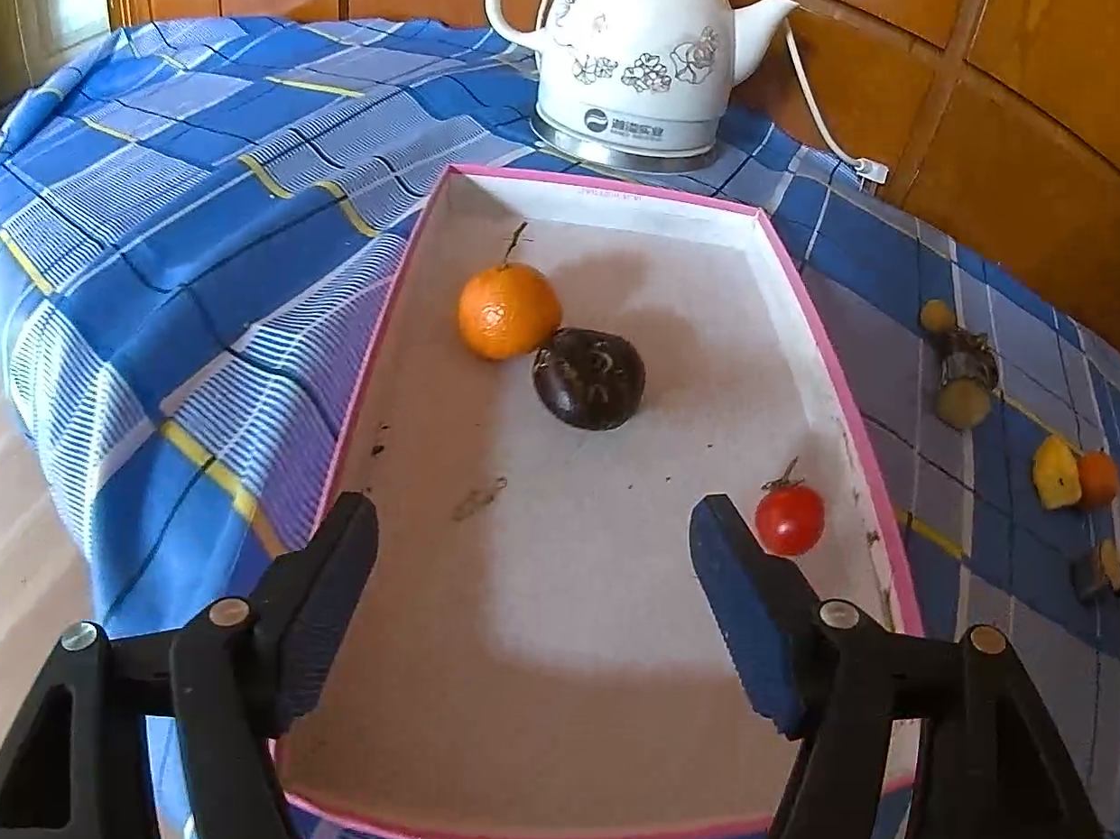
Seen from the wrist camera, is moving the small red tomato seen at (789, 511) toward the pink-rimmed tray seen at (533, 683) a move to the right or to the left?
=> left
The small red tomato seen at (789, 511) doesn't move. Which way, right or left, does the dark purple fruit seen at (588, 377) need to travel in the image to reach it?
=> right
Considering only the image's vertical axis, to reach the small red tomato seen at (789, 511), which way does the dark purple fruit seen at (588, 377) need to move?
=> down
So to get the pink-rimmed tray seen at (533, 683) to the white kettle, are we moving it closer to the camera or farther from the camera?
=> farther
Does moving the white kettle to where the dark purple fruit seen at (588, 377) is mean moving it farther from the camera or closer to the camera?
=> closer
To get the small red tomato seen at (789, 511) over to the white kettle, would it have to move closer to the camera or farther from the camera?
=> farther
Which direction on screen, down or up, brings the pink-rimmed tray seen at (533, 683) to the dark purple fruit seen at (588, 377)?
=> up
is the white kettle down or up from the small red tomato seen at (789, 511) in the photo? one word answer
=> up
